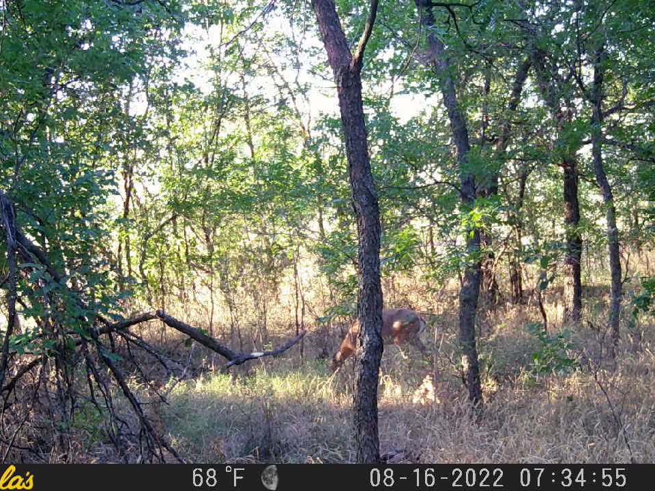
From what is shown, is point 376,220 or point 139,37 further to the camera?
point 139,37

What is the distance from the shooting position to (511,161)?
7.77 metres

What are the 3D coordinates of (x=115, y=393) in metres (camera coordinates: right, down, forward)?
(-2.62, 1.84, 7.45)

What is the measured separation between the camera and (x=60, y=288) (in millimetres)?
3594

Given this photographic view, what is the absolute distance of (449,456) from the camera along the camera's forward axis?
5.25 metres

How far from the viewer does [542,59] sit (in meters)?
7.07

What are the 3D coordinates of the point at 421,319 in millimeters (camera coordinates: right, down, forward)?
(1523, 1200, 9508)

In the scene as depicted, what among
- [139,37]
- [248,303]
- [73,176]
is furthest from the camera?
[248,303]

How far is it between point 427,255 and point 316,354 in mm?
4025

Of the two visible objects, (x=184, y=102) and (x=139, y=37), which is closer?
(x=139, y=37)

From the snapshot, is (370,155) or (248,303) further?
(248,303)

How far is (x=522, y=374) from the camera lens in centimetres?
765

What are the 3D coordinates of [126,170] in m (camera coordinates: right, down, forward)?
(-3.52, -1.31, 10.56)

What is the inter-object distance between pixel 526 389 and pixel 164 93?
737 cm

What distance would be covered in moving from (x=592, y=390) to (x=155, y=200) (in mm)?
7945

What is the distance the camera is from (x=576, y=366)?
6.88 m

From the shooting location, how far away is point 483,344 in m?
8.50

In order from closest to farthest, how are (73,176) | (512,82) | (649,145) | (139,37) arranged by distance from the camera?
1. (73,176)
2. (649,145)
3. (139,37)
4. (512,82)

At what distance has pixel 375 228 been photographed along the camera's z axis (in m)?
4.57

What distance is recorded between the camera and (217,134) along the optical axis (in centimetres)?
1123

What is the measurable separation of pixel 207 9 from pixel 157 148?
2.38 metres

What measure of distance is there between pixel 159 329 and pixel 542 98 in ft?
26.0

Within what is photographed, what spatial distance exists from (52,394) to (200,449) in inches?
72.3
